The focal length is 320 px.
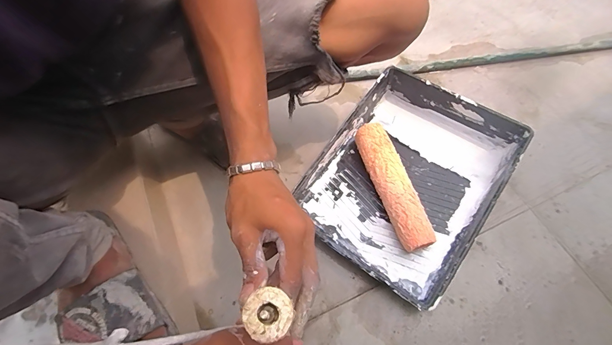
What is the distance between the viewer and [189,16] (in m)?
0.321

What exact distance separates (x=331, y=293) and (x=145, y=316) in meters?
0.270

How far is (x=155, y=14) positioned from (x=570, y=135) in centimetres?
73.9

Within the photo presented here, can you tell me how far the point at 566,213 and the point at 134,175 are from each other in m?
0.738

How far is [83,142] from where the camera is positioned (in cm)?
36.1

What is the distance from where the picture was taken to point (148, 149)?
2.164 feet

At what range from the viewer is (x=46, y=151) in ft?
1.017

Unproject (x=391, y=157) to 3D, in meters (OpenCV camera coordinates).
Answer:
(0.144, -0.026, 0.541)

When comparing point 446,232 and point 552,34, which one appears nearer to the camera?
point 446,232

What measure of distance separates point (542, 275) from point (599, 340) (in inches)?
4.08

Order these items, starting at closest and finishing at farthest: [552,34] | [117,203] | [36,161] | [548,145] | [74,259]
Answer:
[36,161] < [74,259] < [117,203] < [548,145] < [552,34]

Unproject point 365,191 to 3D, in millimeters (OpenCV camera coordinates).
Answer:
(106, 34, 573)

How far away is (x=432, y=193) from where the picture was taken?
56.2 cm

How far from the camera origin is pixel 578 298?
0.494 metres

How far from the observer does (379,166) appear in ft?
1.772

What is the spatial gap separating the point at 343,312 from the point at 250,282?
0.927 ft

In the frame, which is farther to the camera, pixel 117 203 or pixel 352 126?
pixel 352 126

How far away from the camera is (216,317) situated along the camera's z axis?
512 millimetres

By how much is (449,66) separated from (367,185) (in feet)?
1.148

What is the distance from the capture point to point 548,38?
0.732 metres

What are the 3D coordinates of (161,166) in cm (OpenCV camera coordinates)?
(-29.2, -1.2, 64.7)

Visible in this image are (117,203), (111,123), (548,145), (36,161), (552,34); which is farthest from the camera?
(552,34)

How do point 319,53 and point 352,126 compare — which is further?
point 352,126
